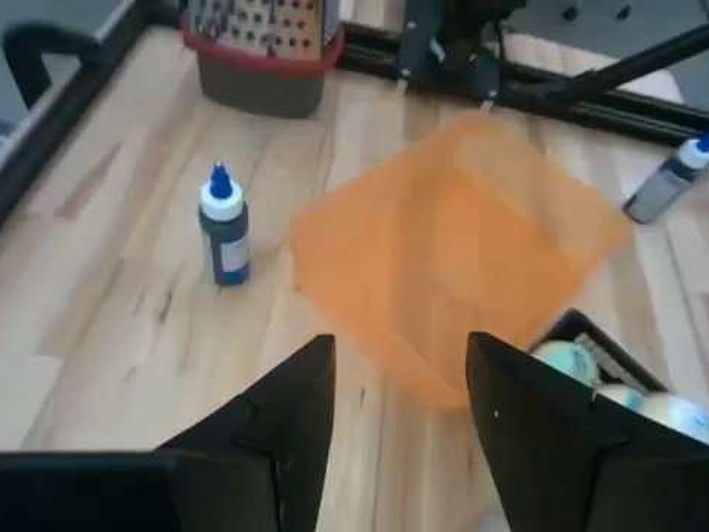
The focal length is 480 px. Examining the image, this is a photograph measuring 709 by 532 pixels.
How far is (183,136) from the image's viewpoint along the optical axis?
1.610 feet

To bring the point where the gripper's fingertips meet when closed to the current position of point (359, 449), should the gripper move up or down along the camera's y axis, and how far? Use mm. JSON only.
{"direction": "down", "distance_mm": 112}

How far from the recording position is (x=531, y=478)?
0.245 feet

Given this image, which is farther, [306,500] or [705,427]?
[705,427]

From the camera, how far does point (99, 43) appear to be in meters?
0.53

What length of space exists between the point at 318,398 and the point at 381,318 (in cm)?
32.7

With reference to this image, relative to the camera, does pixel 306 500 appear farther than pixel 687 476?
Yes

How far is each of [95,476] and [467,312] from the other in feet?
1.33

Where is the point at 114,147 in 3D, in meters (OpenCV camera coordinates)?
(-0.234, -0.116, 0.469)

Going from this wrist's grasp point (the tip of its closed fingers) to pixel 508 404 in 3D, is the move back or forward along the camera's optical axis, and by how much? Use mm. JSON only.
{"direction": "back", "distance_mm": 27}

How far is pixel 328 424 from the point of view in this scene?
9.2 centimetres

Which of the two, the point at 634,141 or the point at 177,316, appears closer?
the point at 177,316

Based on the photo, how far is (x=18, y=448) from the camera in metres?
0.31

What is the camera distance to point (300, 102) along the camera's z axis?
20.27 inches

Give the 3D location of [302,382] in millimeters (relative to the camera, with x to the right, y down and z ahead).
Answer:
(-9, 19, 79)

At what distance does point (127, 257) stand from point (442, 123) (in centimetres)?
37.4

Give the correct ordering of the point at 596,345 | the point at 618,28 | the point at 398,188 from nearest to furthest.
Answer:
the point at 596,345, the point at 398,188, the point at 618,28

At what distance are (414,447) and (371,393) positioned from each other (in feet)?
0.16

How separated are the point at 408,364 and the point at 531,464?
282 millimetres

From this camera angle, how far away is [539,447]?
0.235 feet

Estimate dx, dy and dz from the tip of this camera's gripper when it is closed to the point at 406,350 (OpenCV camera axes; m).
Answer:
(0.026, 0.042, 0.237)

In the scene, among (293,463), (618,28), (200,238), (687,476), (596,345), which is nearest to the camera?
(687,476)

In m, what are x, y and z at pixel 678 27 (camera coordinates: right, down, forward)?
(1.802, -1.326, 2.606)

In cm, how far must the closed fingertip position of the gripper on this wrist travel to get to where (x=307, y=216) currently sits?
28.1

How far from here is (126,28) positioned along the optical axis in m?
0.57

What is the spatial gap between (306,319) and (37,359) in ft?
0.64

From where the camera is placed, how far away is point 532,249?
47.7 centimetres
